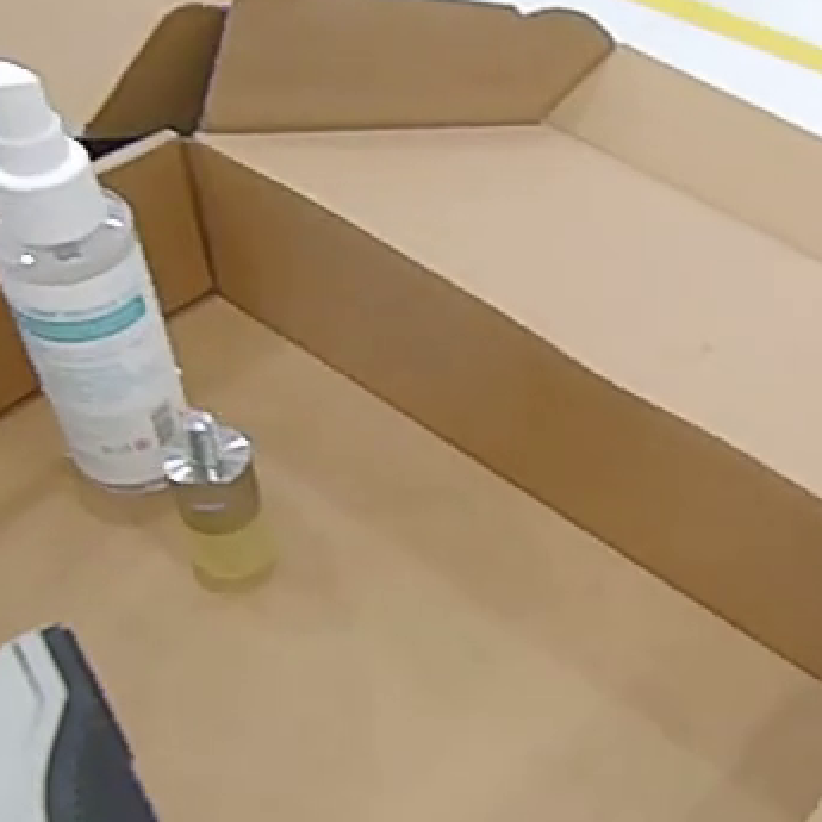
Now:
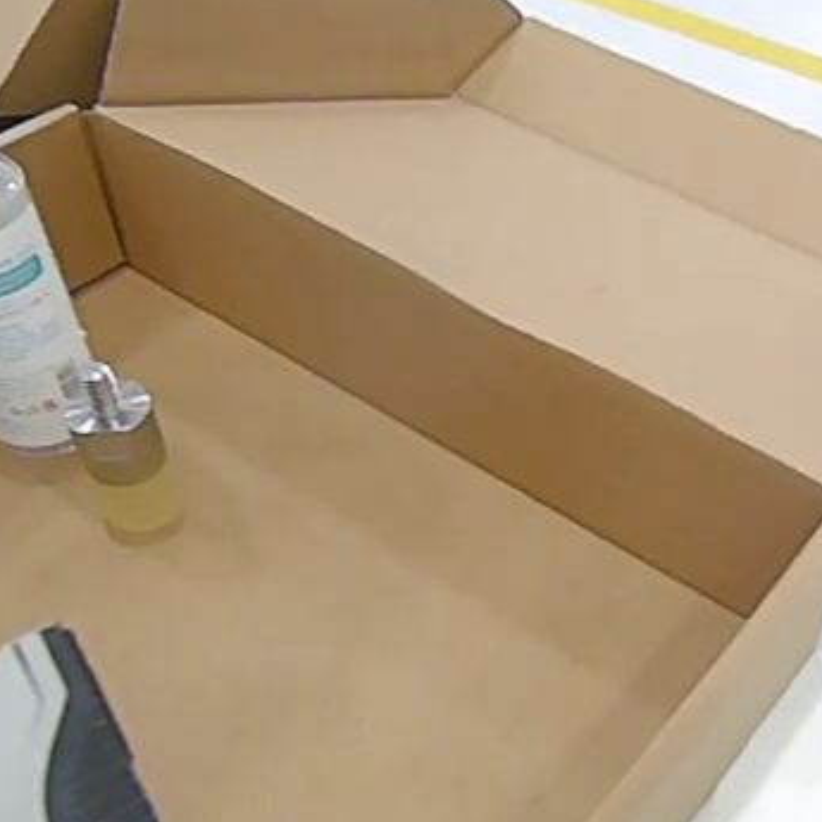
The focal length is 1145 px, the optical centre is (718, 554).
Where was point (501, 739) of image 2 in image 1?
[599, 818]
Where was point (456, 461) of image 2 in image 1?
[550, 514]
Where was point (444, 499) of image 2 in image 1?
[538, 555]
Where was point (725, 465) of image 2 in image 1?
out of view
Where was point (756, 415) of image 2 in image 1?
out of view
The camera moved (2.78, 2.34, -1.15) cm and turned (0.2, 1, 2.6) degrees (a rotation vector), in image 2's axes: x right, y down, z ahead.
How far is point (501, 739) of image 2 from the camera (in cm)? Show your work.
Match in image 1: (599, 818)
Lens distortion: small
Without the rotation = (599, 818) rotated by (-0.2, -1, -2.6) degrees = (591, 828)
Parallax in x = 591 - 501 = 90 px
Pixels from centre = 591 - 718 = -127 px
Depth = (focal length × move right - pixels from centre × move ahead) / parallax = (1145 × 2.78 - (-127) × (-1.15)) / 90 = (3183.1 - 146.05) / 90 = 3037.05 / 90 = 33.7 cm
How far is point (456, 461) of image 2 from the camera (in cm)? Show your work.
Match in image 1: (550, 514)
Lens distortion: small
Without the rotation = (550, 514) rotated by (-0.2, -1, -2.6) degrees = (528, 526)
Parallax in x = 528 - 456 = 72 px
Pixels from centre = 528 - 718 = -190 px
Depth = (focal length × move right - pixels from centre × move ahead) / parallax = (1145 × 2.78 - (-190) × (-1.15)) / 72 = (3183.1 - 218.5) / 72 = 2964.6 / 72 = 41.2 cm
